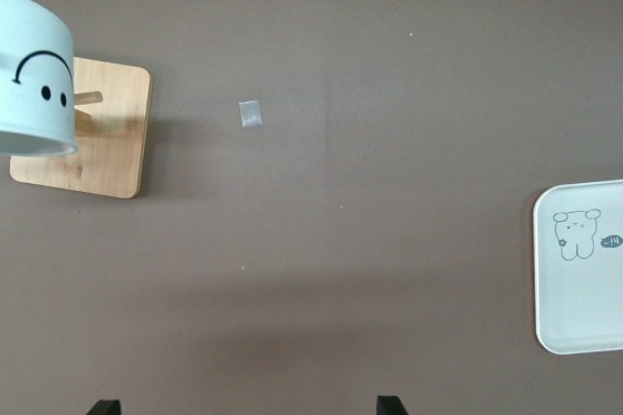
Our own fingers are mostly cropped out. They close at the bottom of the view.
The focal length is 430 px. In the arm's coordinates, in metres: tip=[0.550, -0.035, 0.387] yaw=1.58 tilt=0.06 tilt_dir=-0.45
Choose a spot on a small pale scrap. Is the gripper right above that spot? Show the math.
Small pale scrap: pixel (249, 108)
Going straight down, the gripper lands at: (279, 251)
Error right in the picture ≈ -0.034 m
Error up in the picture ≈ 0.176 m
Picture right, in the arm's axes = (cos(yaw), sin(yaw)) = (cos(1.58), sin(1.58)) = (-0.009, 1.000)
Picture up, in the arm's axes = (-sin(yaw), cos(yaw)) = (-1.000, -0.009)
Move = error right * picture right + error up * picture up = -0.034 * (-0.009, 1.000) + 0.176 * (-1.000, -0.009) = (-0.176, -0.036) m
Goal = tip + move = (0.550, -0.035) + (-0.176, -0.036) = (0.374, -0.071) m
Distance to move = sqrt((-0.176)^2 + (-0.036)^2) = 0.180 m
Lined up (within 0.02 m)? 0.180 >= 0.02, so no
